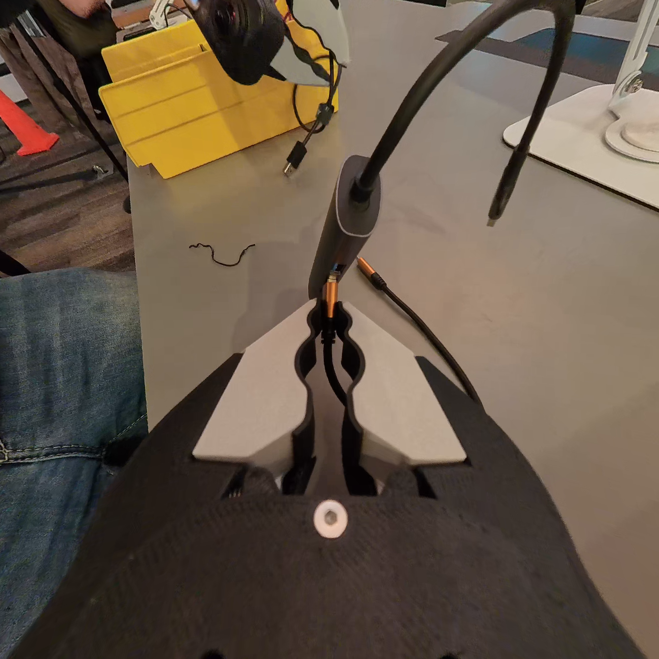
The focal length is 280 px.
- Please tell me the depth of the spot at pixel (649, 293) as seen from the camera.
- 18.2 centimetres.
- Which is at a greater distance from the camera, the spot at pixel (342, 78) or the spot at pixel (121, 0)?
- The spot at pixel (121, 0).
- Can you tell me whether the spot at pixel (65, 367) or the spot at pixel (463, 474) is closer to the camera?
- The spot at pixel (463, 474).
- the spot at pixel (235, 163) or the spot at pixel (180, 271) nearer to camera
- The spot at pixel (180, 271).
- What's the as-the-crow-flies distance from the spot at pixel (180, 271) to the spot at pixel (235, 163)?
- 19.6 centimetres.
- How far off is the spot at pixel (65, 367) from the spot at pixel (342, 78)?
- 58.1 centimetres.
